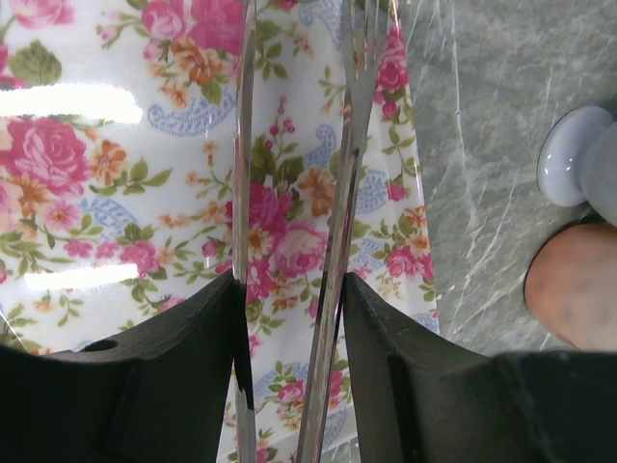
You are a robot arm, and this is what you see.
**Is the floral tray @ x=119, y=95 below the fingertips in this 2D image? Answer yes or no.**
No

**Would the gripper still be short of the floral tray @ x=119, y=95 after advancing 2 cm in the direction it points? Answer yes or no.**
Yes

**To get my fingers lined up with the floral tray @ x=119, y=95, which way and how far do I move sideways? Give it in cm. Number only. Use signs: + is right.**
-7.0

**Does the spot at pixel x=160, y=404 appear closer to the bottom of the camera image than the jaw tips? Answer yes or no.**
Yes

